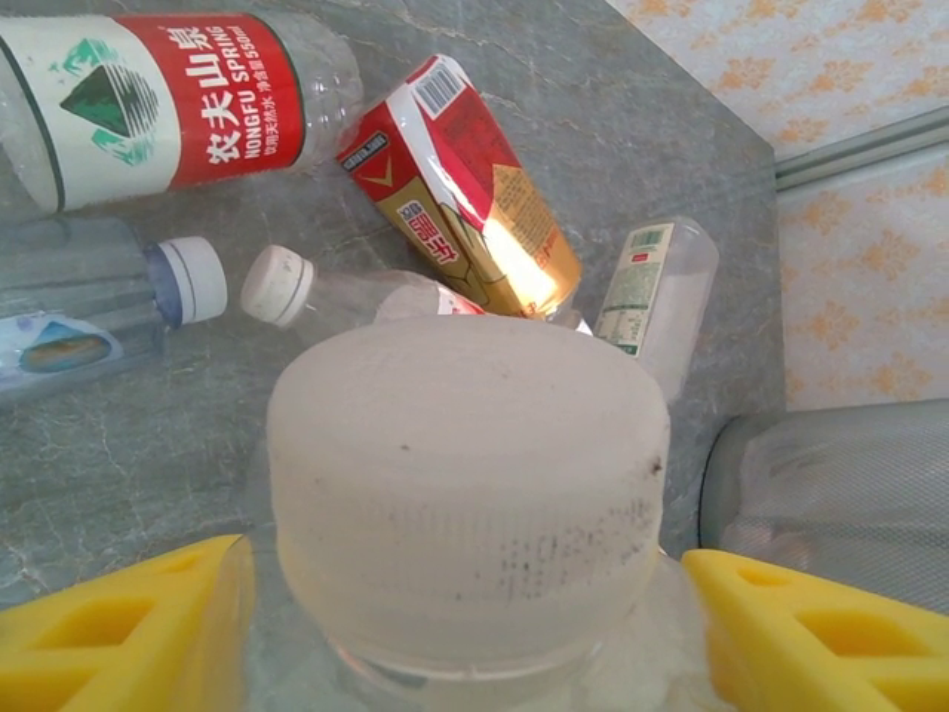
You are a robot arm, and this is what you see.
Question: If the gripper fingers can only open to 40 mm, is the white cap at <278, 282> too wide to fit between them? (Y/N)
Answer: N

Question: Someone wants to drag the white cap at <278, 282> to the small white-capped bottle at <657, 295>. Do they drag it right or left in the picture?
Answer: Right

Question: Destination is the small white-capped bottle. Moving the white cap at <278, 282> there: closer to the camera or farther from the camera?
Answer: Farther

